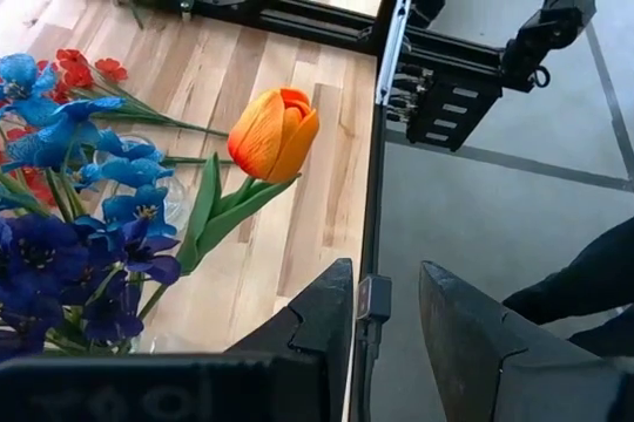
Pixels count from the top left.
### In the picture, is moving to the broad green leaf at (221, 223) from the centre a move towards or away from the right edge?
away from

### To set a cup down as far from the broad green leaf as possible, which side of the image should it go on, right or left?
right

